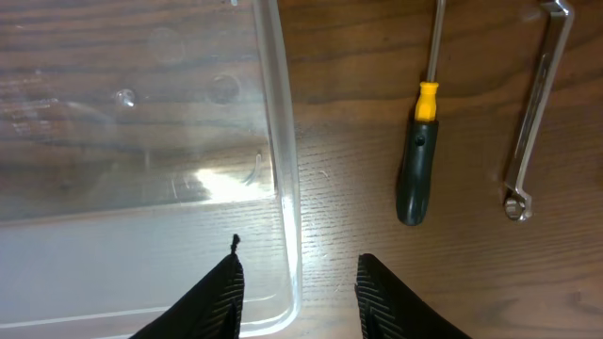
| the point at x=528, y=191 z-depth | 9.0 inches |
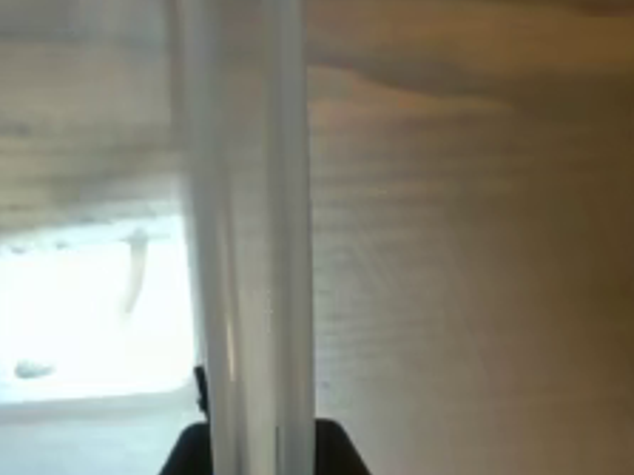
| the point at x=163, y=260 z-depth | 7.9 inches |
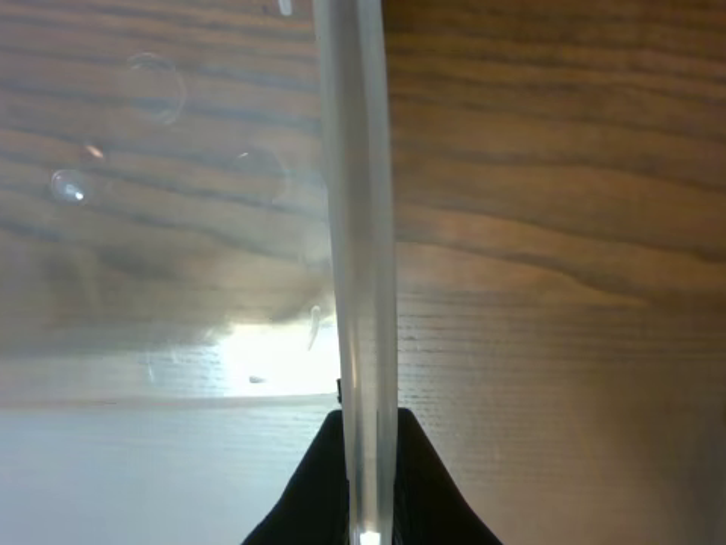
| the point at x=307, y=208 z-depth | 6.5 inches |
